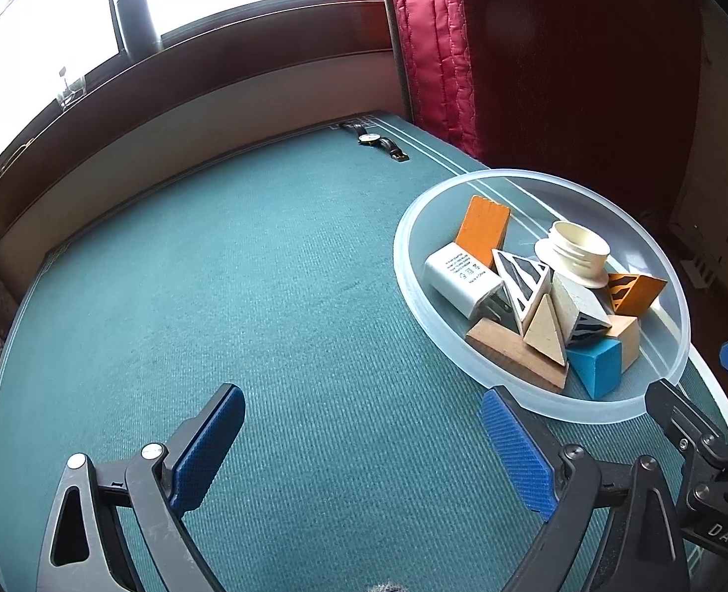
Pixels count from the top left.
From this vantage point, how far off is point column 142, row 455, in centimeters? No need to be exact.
Roughly 6cm from the viewpoint.

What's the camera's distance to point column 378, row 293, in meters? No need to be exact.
About 0.21m from the camera.

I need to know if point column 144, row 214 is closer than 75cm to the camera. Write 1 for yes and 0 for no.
1

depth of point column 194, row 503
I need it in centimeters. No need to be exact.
Roughly 6cm.

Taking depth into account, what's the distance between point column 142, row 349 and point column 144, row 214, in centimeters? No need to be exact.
The distance is about 28cm.

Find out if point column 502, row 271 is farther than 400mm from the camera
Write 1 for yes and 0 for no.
0

